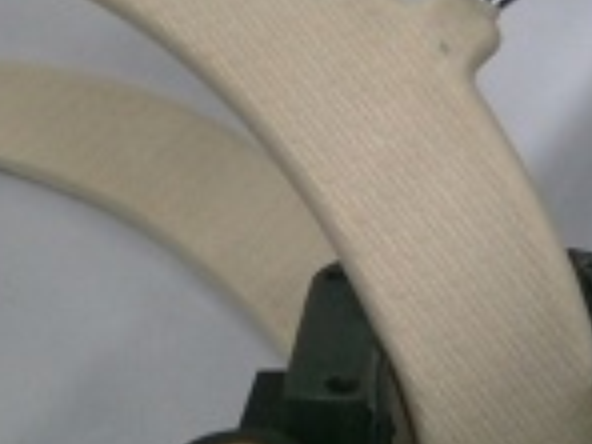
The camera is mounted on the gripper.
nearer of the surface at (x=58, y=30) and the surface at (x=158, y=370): the surface at (x=158, y=370)
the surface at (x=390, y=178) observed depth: 2.9 in
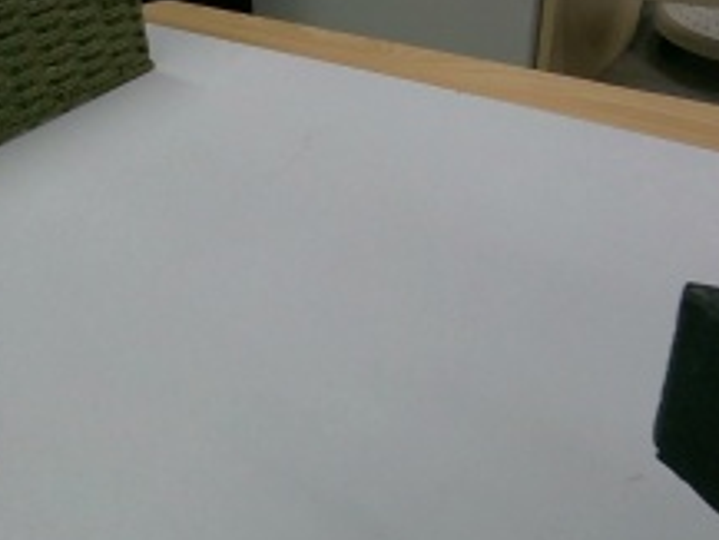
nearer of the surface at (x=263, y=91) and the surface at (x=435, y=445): the surface at (x=435, y=445)
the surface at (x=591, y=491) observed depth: 9.5 in
